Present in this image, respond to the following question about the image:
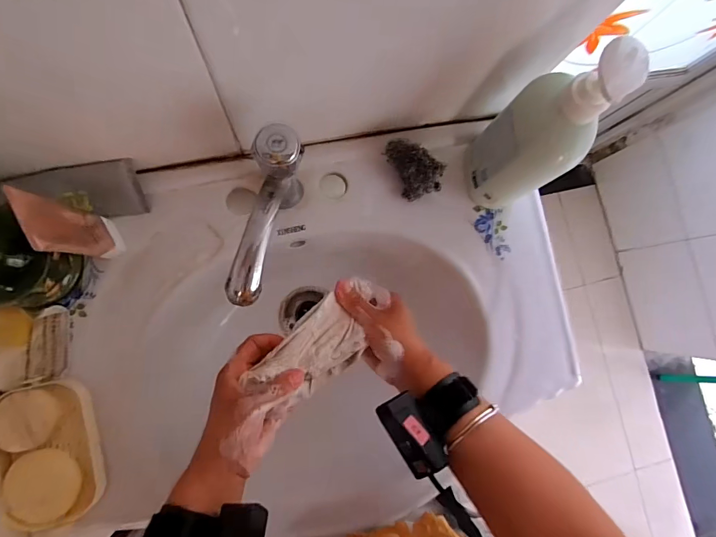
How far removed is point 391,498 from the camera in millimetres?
505

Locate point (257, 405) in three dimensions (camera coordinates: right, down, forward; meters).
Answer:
(-0.086, 0.117, 0.345)

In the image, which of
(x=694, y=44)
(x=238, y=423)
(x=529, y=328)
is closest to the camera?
(x=238, y=423)

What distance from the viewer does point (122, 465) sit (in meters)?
0.409

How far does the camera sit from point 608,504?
4.374 ft

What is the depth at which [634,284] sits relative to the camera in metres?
1.241

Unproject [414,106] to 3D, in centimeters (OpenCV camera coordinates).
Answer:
(5.8, -16.7, 41.5)

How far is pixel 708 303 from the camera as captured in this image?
107.6cm

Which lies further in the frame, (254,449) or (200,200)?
(200,200)

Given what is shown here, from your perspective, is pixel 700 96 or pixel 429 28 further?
pixel 700 96

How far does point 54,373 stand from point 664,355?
1487 mm

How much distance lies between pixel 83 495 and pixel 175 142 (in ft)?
1.193

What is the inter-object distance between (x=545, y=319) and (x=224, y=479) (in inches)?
15.21

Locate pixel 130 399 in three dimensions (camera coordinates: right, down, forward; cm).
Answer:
(-23.6, 13.6, 41.7)

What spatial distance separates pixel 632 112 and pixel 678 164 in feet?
0.594

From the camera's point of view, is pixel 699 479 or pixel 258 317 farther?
pixel 699 479

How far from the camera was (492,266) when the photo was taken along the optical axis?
48.7 centimetres

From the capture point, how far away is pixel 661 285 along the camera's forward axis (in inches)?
46.31

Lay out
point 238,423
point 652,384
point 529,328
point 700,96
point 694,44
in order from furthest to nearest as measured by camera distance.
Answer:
point 652,384 > point 700,96 > point 694,44 > point 529,328 > point 238,423

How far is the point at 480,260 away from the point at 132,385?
0.410 meters

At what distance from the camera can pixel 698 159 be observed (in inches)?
39.62

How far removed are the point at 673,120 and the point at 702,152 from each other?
0.343 ft

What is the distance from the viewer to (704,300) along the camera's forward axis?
3.553ft
